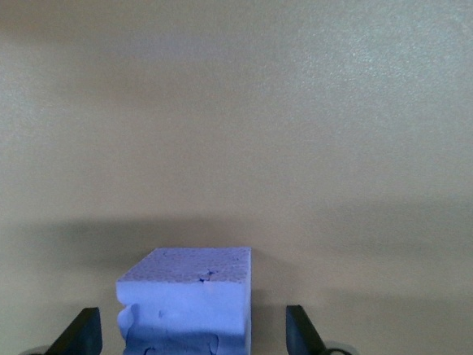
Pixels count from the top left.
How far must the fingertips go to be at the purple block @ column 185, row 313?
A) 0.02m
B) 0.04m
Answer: B) 0.04m
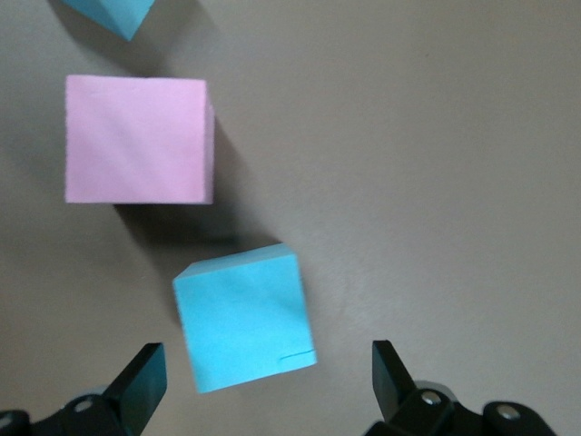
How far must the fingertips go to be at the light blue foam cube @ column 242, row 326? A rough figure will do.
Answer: 0.02m
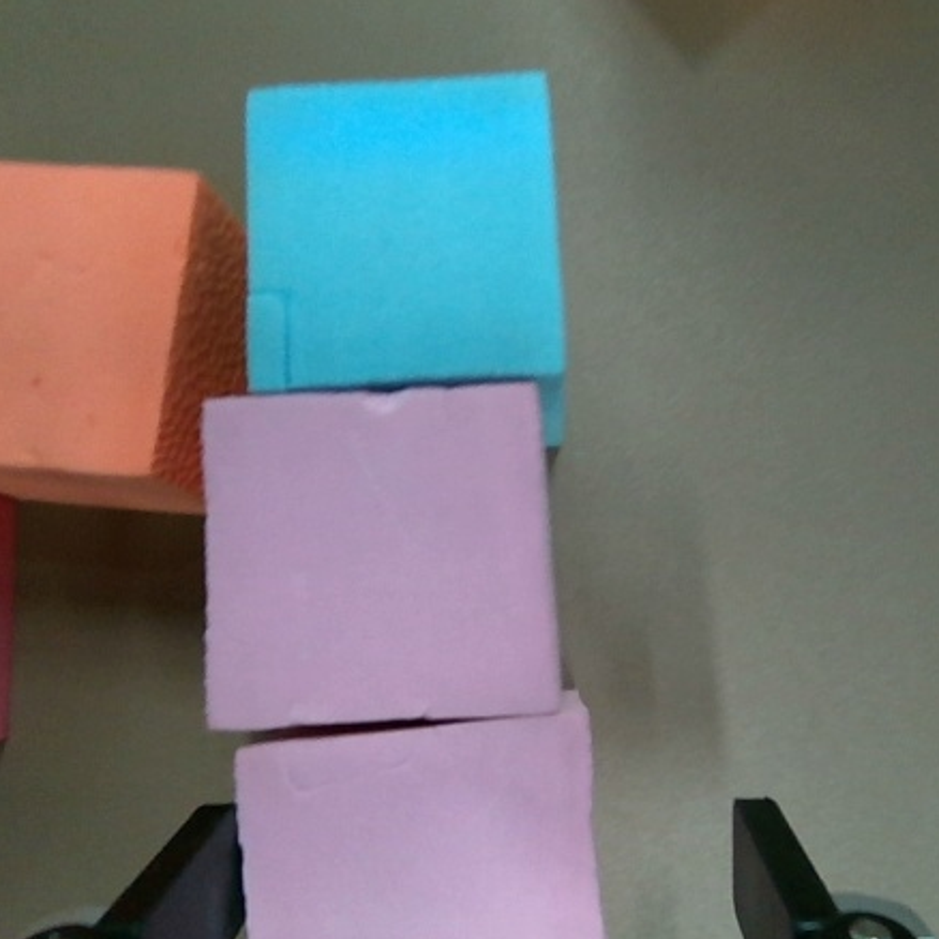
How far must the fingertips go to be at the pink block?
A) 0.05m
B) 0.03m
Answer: B) 0.03m
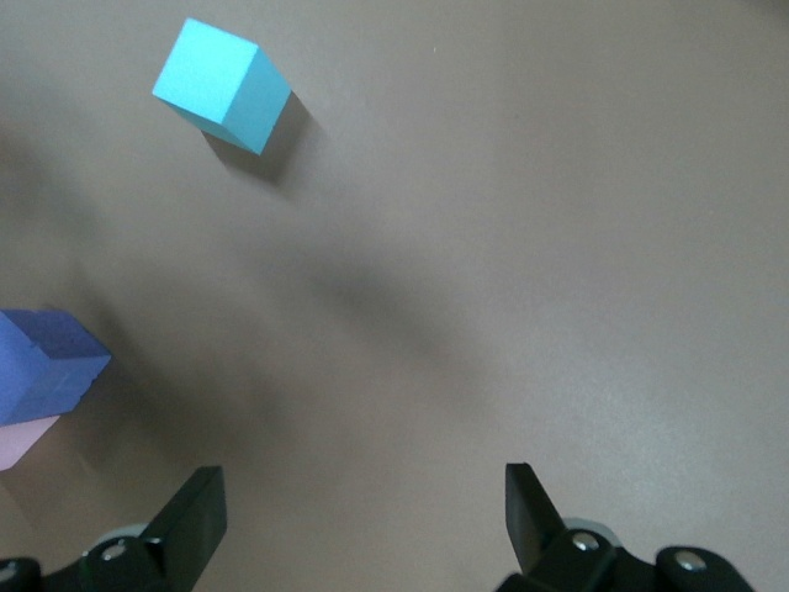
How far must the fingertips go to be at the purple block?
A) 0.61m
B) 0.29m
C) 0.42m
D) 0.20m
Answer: B) 0.29m
